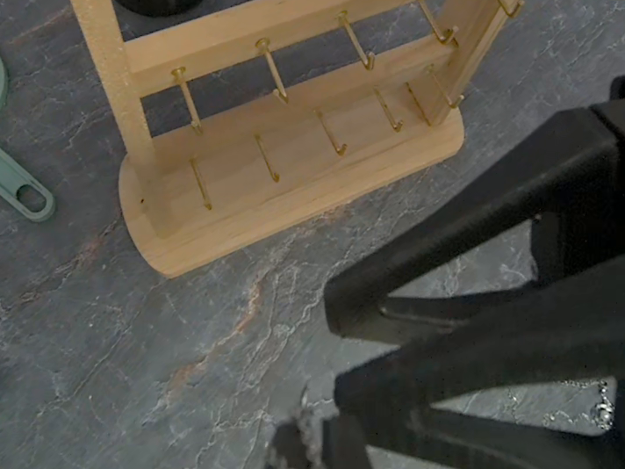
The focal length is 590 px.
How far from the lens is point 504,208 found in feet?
0.468

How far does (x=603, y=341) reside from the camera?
0.104 meters

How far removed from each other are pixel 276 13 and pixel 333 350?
219 millimetres

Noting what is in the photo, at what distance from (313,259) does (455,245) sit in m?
0.267

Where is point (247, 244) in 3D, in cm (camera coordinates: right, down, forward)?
(-4.4, 0.3, 41.1)

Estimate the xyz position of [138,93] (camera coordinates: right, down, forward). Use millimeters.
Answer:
(-72, -56, 239)

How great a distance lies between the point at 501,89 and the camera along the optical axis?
0.468 metres

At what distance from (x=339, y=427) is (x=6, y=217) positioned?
36.9 centimetres

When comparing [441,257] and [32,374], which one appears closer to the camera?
[441,257]

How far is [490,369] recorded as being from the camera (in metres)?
0.113

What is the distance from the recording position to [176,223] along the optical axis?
0.390m

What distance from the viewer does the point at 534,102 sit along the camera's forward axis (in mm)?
468

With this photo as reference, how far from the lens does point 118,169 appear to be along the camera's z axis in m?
0.415

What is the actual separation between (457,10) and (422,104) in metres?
0.094

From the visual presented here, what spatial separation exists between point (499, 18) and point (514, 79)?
159 mm

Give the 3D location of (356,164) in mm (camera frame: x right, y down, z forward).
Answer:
(32, -49, 423)

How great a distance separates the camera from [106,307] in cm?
39.1

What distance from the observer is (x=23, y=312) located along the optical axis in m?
0.384

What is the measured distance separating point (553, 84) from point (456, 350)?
16.55 inches
